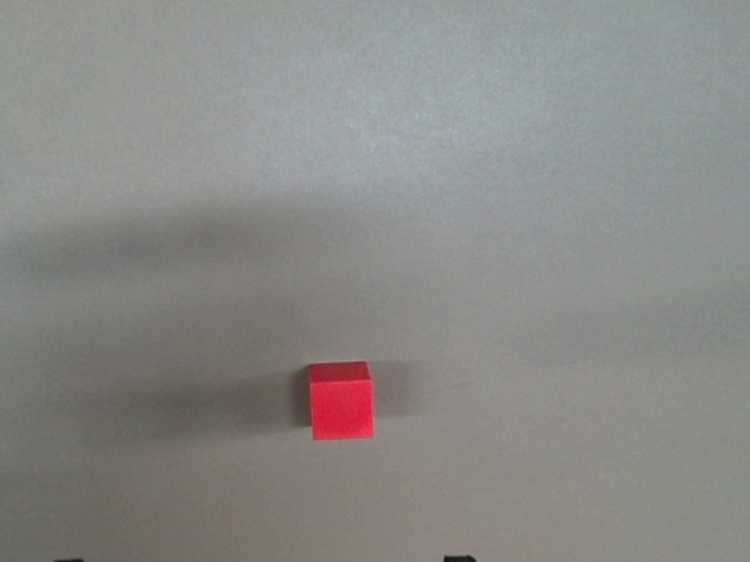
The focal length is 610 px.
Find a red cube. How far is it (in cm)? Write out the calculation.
Position in the image: (342, 406)
Endpoints: (339, 364), (343, 439)
Apparent size = sqrt((343 - 339)^2 + (439 - 364)^2) = 75 px
Physical size: about 4.4 cm
Distance from the camera = focal length * physical size / apparent size = 610 * 4.4 / 75 = 35.8 cm
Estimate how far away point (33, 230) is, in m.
0.35
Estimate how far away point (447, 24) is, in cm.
31.8
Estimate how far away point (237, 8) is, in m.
0.32
